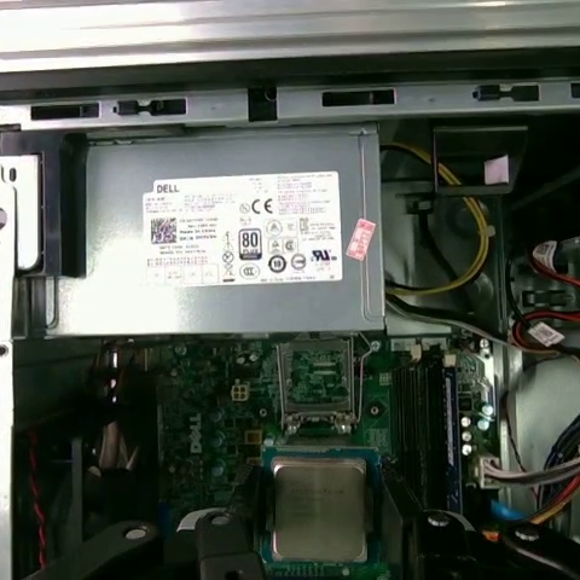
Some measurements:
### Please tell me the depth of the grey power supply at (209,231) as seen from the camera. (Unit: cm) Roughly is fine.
Somewhere near 19 cm.

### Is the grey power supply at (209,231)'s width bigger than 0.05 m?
yes

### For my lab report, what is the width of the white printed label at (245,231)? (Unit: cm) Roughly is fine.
About 4 cm.

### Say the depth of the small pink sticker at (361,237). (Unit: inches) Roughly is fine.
7 in or so.

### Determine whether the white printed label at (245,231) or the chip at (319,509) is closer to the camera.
The chip is nearer the lens.

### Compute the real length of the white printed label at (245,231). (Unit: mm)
Roughly 77 mm.

